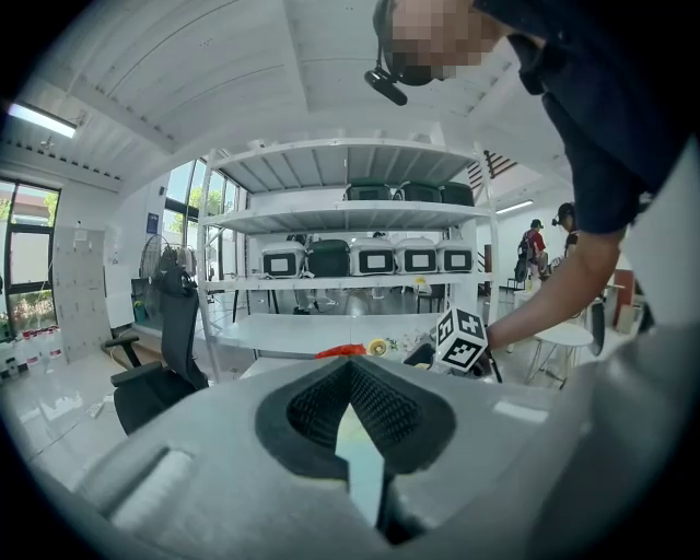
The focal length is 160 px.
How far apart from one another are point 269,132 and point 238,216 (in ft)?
4.411

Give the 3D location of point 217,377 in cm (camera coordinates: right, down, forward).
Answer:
(-95.8, 75.3, 90.6)

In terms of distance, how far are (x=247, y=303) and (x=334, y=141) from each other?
153.4 cm

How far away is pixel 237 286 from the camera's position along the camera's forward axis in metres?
0.876

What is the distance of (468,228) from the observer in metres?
1.249

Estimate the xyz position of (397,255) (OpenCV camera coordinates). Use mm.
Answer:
(331, -135, 1049)

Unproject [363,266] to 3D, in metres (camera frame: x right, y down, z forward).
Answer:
(0.104, -0.061, 1.030)

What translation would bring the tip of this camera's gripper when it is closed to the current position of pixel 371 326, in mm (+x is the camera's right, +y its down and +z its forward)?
(177, 336, 1113)

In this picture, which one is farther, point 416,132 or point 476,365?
point 416,132

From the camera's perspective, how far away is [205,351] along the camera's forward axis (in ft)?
5.566

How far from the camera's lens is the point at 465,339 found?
0.693ft

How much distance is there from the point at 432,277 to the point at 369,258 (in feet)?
1.312

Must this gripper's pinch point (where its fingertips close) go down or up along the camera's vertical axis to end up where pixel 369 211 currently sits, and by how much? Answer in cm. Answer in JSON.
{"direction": "up", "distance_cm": 43.2}

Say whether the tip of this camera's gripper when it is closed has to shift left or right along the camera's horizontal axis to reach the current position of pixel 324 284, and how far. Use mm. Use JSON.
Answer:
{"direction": "left", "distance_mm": 131}

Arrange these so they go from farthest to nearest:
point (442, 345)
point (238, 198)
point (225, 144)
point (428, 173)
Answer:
point (238, 198), point (225, 144), point (428, 173), point (442, 345)

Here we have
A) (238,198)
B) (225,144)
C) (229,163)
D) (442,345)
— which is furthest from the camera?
(238,198)

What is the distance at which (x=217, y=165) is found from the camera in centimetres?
82.3

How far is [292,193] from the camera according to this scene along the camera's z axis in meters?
1.409

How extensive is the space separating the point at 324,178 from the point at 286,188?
0.396m

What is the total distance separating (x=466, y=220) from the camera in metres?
1.026

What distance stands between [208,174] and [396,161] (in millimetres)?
1351

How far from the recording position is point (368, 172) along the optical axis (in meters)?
1.206

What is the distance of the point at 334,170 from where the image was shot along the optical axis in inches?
45.61

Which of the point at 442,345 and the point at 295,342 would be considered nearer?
the point at 442,345

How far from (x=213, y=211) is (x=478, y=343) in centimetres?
639.0

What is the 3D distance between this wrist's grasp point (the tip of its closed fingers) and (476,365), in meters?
0.309

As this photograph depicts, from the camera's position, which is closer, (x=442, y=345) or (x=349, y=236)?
(x=442, y=345)
